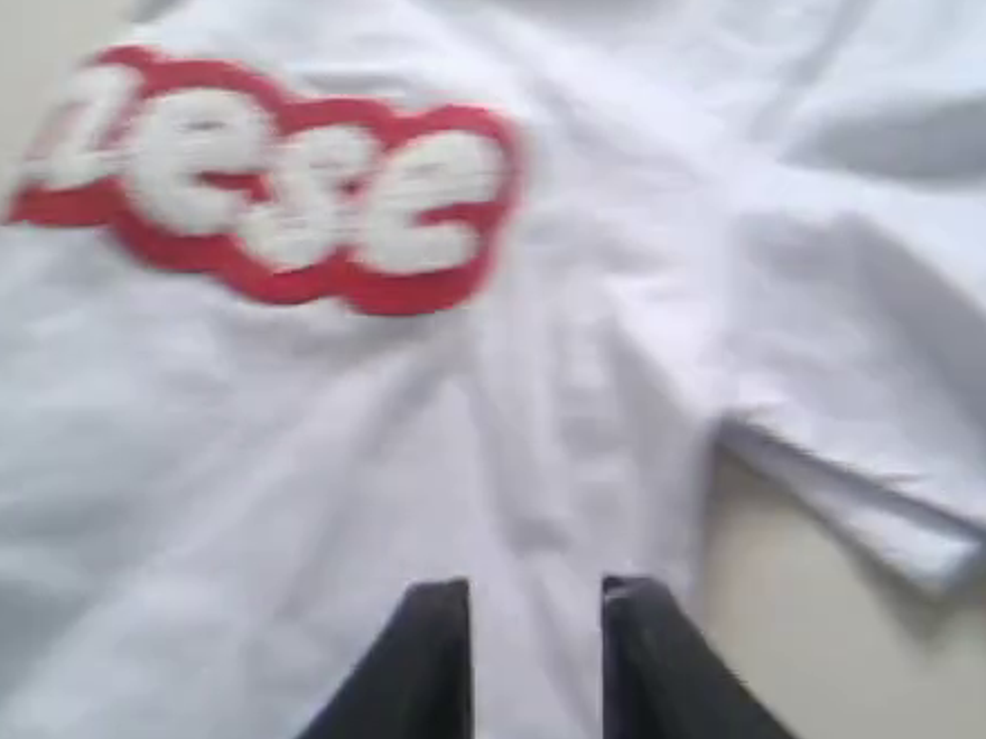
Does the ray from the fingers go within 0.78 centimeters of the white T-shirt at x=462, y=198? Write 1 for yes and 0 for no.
0

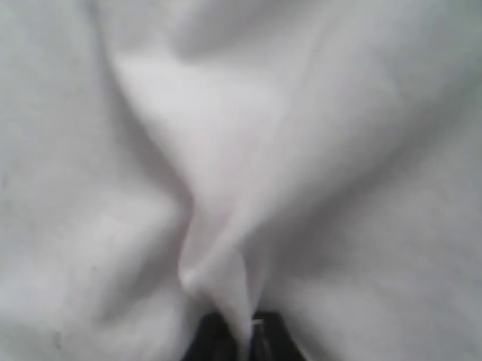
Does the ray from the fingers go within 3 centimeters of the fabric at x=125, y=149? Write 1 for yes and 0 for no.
0

